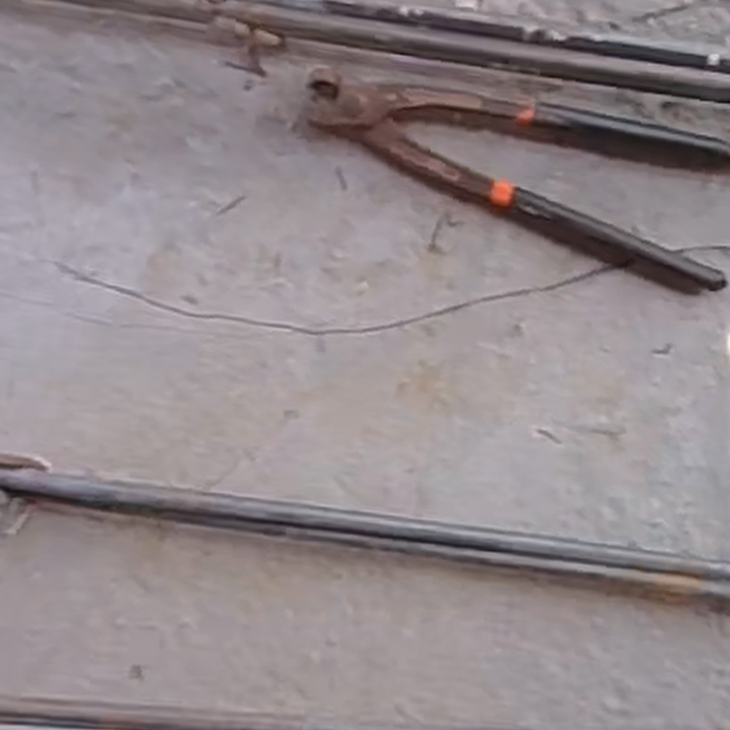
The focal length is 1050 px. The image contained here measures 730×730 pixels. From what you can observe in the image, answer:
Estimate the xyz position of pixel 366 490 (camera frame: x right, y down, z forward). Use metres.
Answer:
(0.002, 0.064, 0.554)

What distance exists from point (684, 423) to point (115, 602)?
0.31 metres

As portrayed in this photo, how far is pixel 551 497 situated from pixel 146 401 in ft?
0.71

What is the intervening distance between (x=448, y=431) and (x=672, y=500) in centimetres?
12.2

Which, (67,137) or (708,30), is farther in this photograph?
(67,137)

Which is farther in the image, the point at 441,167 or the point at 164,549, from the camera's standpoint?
the point at 164,549

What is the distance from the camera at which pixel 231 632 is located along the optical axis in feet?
1.91

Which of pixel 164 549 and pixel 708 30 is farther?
pixel 164 549

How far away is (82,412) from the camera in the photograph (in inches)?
22.44

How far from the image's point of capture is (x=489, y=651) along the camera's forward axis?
569 mm

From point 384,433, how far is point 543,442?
8.3cm

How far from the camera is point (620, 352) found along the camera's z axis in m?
0.53

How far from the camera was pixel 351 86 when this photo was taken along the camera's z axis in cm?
50.7

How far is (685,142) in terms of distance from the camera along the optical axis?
0.50 meters

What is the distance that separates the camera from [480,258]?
53.0cm

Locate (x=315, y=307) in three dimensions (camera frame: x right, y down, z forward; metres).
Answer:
(-0.024, -0.030, 0.545)

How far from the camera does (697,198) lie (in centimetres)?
50.8

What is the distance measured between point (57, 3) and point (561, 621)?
407mm

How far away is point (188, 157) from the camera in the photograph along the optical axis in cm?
54.1

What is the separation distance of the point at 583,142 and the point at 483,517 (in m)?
0.20

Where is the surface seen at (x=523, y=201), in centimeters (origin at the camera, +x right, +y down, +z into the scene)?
(7.8, -8.1, 50.9)
